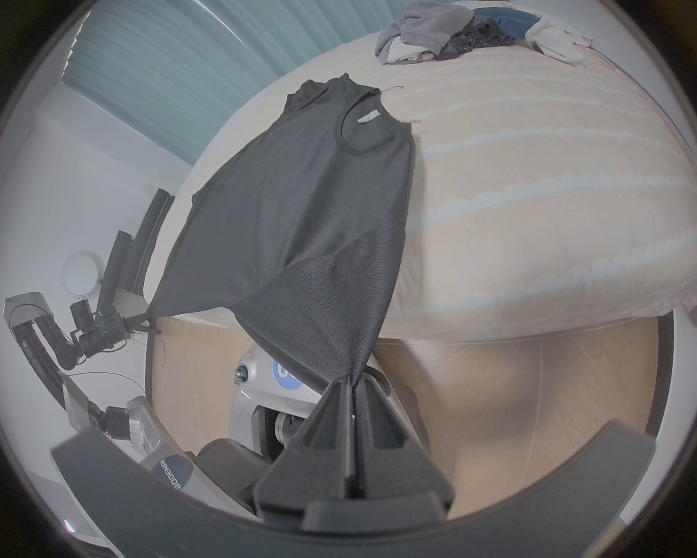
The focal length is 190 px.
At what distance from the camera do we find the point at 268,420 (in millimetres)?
389

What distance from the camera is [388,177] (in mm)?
163

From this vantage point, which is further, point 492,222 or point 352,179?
point 352,179

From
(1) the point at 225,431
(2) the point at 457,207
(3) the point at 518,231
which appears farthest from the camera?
(1) the point at 225,431

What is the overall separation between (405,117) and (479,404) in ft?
2.008

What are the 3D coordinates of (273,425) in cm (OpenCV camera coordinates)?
(-19.4, 38.0, 39.6)

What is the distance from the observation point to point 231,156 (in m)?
0.451

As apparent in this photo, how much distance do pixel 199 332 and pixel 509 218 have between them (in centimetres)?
151.0

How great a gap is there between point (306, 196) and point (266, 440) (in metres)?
0.557

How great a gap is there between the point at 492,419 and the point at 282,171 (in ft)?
2.299

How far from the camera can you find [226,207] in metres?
0.297

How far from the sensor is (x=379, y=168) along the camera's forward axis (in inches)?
6.82

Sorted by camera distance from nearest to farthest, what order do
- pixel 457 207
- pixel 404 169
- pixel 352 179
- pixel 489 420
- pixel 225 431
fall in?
pixel 457 207
pixel 404 169
pixel 352 179
pixel 489 420
pixel 225 431

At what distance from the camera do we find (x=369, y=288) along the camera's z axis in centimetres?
12.6

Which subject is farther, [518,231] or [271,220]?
[271,220]

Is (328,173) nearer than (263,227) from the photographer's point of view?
Yes

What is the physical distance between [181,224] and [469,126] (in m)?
0.782

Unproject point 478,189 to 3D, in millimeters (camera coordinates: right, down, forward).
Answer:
(107, -74, 126)

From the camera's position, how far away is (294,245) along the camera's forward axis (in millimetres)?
189

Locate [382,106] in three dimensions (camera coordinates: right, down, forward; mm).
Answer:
(49, -243, 205)

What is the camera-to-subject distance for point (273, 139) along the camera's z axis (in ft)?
0.980

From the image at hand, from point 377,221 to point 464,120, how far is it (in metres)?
0.169

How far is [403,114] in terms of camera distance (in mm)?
192
